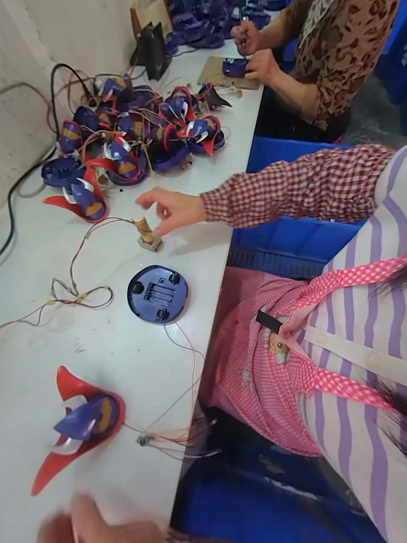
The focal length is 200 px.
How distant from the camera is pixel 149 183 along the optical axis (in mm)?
529

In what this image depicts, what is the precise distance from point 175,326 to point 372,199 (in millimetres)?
359

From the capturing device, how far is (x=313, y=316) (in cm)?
26.6

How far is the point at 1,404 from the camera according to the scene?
0.326 meters

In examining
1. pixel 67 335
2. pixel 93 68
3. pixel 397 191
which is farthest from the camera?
pixel 93 68

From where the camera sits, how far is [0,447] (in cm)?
30.7

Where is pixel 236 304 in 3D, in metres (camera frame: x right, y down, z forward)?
(0.094, 0.095, 0.570)

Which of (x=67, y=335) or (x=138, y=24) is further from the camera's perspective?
(x=138, y=24)

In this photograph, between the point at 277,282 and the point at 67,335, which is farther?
the point at 277,282

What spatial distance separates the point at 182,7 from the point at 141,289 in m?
1.355

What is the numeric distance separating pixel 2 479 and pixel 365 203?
2.157 feet

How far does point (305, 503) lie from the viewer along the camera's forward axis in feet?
1.522

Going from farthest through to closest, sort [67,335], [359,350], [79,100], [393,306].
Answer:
[79,100], [67,335], [359,350], [393,306]

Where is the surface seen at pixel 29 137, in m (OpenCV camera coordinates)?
(-0.477, -0.367, 0.539)

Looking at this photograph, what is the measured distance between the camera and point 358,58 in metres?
0.560

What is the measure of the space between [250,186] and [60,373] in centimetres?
43.0

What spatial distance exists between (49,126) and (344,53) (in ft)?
2.870

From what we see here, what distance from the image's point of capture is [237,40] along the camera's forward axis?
2.366 feet

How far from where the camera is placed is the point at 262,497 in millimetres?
451

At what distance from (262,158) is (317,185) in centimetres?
61.5

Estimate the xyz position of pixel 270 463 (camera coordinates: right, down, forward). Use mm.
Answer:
(240, 685, 702)

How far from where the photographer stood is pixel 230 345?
0.531 meters
